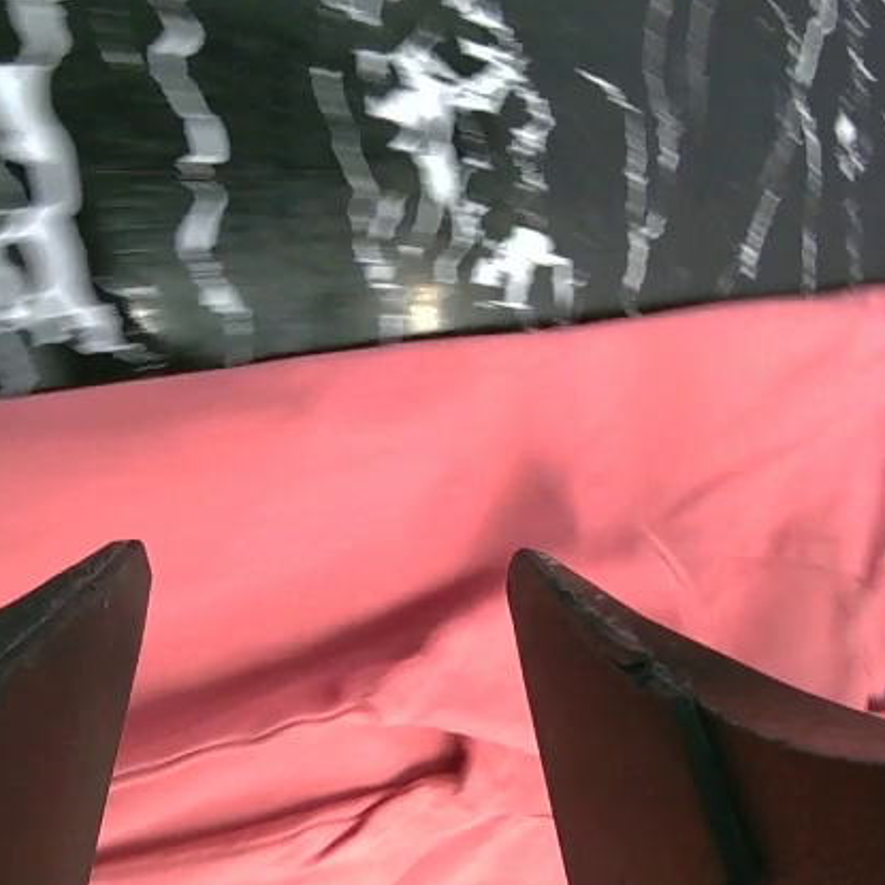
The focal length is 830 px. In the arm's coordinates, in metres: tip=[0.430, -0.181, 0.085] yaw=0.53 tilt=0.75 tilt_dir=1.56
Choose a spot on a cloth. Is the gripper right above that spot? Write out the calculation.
Cloth: at (327, 800)
Where the gripper would land: (215, 481)
Gap right in the image ≈ 0.034 m
Gap up in the image ≈ -0.104 m
Image right, in the arm's axes = (cos(yaw), sin(yaw)) = (cos(0.53), sin(0.53)) = (0.863, 0.506)
Image up, in the arm's axes = (-sin(yaw), cos(yaw)) = (-0.506, 0.863)
Move = gap right · image right + gap up · image up = 0.034 · (0.863, 0.506) + (-0.104) · (-0.506, 0.863) = (0.082, -0.073) m
New position = tip + move = (0.430, -0.181) + (0.082, -0.073) = (0.512, -0.254) m
Length of the move = √(0.082² + (-0.073)²) = 0.110 m
Lined up (within 0.02 m)? 0.110 ≥ 0.02, so no
